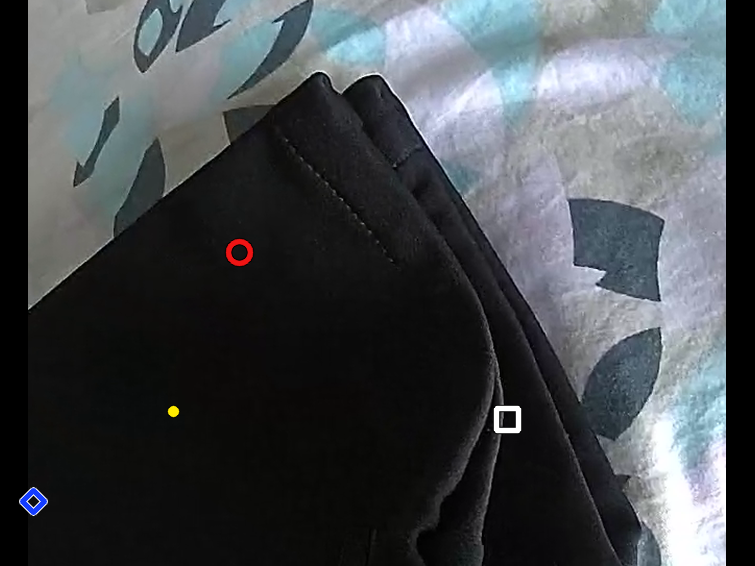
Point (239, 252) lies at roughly 14.5 cm from the camera.
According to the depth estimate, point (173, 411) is 14.5 cm from the camera.
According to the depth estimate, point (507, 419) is 11.9 cm from the camera.
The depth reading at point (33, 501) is 15.6 cm.
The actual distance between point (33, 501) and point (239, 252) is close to 9.4 cm.
